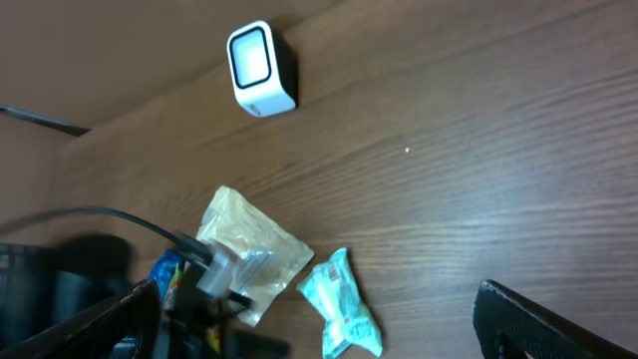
Along the line the hand is pointing, how far ahead of the fingertips does the snack bag at (329, 289) lie, in inches? Digits only. -> 9.3
sideways move needed to align with the snack bag at (329, 289), in inches? Digits only. Count right as positive. -> 0.6
